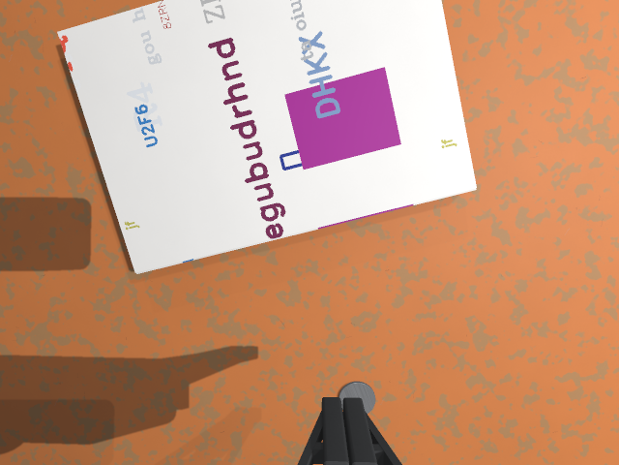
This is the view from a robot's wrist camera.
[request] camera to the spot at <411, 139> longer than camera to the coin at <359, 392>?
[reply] No.
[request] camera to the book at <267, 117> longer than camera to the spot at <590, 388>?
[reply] No.
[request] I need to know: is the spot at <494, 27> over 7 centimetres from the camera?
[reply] Yes.
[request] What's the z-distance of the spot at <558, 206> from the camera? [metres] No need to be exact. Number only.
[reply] 0.18
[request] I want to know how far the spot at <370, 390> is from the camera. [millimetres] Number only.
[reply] 196
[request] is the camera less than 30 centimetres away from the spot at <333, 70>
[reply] Yes.
